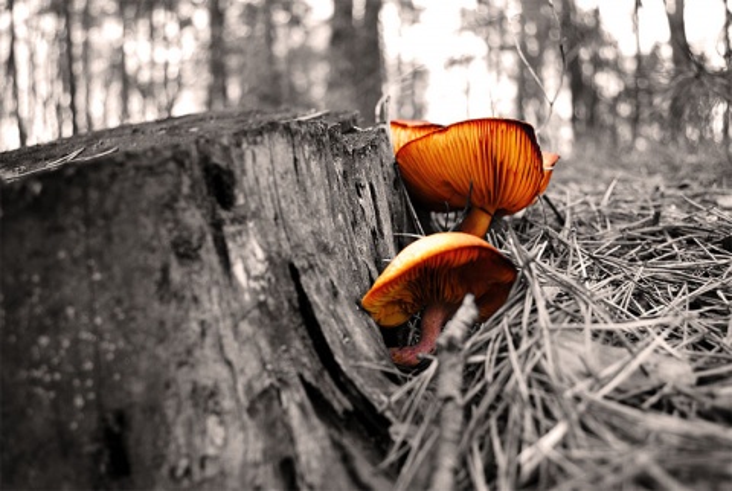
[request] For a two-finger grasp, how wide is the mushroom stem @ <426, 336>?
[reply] Best guess: 0.3 inches.
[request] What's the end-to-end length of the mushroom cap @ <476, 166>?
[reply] I'd say 2.5 inches.
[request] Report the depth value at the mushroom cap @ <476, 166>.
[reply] The depth is 11.6 inches.
